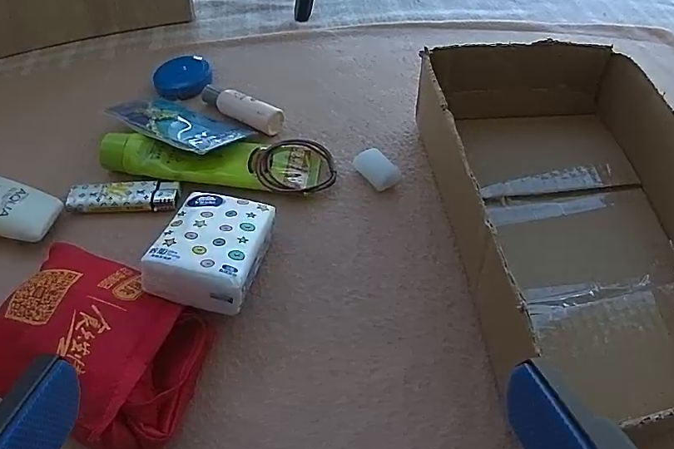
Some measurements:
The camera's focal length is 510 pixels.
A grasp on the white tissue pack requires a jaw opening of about 5.5 cm.
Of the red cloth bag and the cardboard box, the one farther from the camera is the cardboard box.
